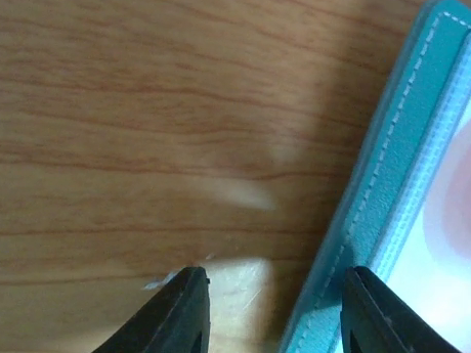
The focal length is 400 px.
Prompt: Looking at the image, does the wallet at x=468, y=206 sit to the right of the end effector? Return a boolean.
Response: True

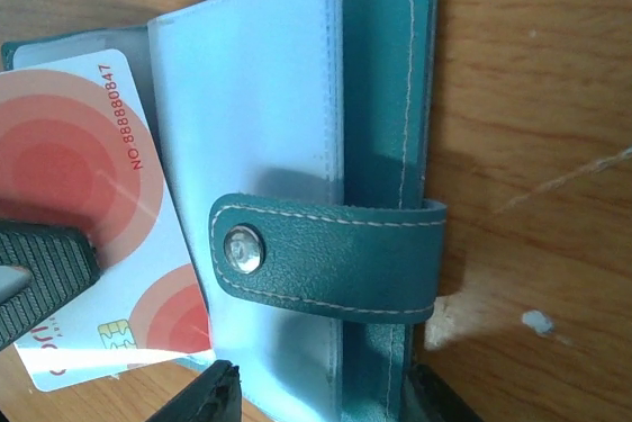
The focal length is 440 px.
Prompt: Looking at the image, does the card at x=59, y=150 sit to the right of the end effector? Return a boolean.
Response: False

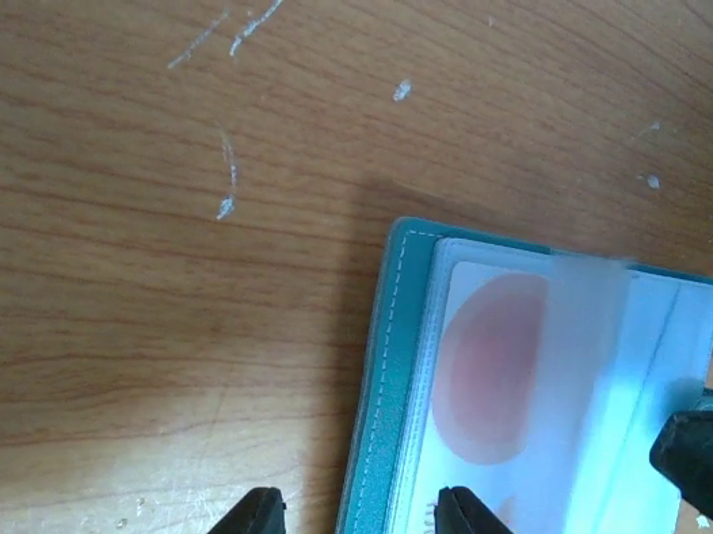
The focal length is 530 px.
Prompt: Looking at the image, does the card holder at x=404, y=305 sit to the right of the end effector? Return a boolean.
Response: True

